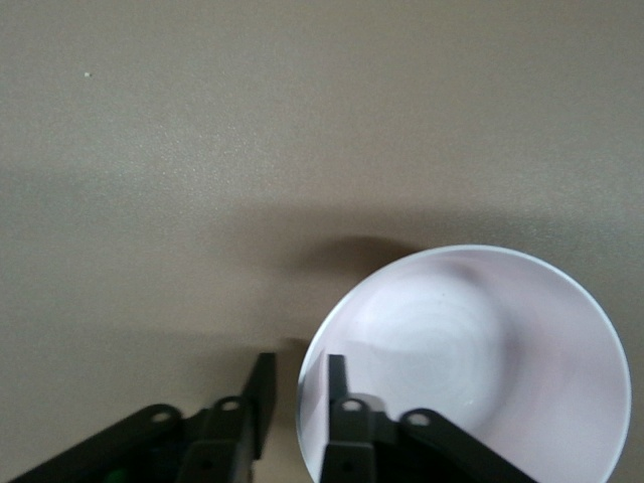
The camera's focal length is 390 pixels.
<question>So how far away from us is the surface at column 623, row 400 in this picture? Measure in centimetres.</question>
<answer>13 centimetres.</answer>
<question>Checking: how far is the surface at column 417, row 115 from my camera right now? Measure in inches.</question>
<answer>7 inches.</answer>
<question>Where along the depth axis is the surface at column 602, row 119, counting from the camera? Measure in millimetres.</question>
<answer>175 millimetres.</answer>
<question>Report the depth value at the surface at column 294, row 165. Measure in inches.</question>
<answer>7 inches.</answer>
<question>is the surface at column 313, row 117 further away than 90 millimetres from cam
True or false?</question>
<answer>True.</answer>
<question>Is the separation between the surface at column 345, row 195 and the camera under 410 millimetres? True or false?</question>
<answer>True.</answer>
